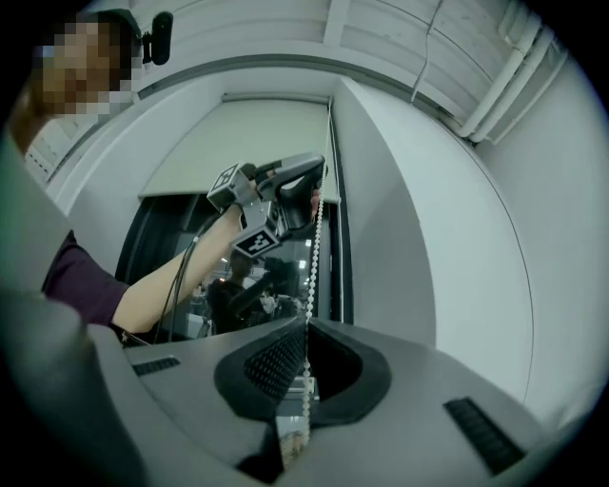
What's the depth to the blind near (256, 132)? Use mm. A rough figure will do.

As far as I can tell, the blind near (256, 132) is 529 mm from the camera.

Which of pixel (265, 157) and pixel (431, 225) is at the greater distance from the camera?

Seen from the camera, of pixel (265, 157) and pixel (431, 225) the further one is pixel (265, 157).

What is the distance between the camera and pixel (263, 150)? Use mm. A rough figure will do.

The depth of pixel (263, 150) is 483 mm.

Distance of pixel (206, 208) from the lens? Use mm. A rough figure will do.

Pixel (206, 208) appears at a camera distance of 432 mm.

